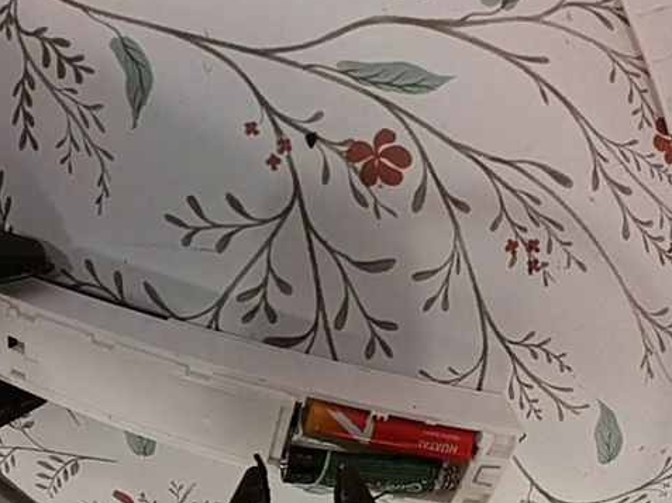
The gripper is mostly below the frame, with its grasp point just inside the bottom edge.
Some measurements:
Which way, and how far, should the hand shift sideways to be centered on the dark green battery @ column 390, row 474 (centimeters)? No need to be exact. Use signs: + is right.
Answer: +2
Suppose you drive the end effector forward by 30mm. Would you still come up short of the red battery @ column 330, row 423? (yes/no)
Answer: no
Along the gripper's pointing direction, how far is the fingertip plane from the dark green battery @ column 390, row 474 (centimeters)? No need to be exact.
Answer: 1
